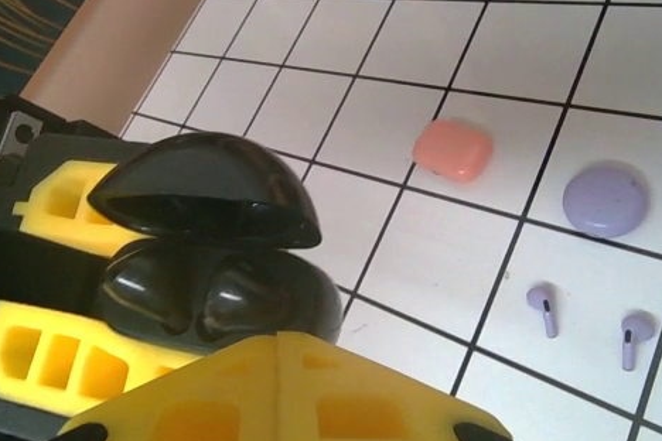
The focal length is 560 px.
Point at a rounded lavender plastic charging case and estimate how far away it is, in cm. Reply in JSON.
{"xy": [607, 198], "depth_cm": 36.7}
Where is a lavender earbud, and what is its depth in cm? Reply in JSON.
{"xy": [541, 297], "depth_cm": 36.9}
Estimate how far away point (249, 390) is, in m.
0.07
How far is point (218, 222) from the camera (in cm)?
10.4
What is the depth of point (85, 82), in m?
0.76
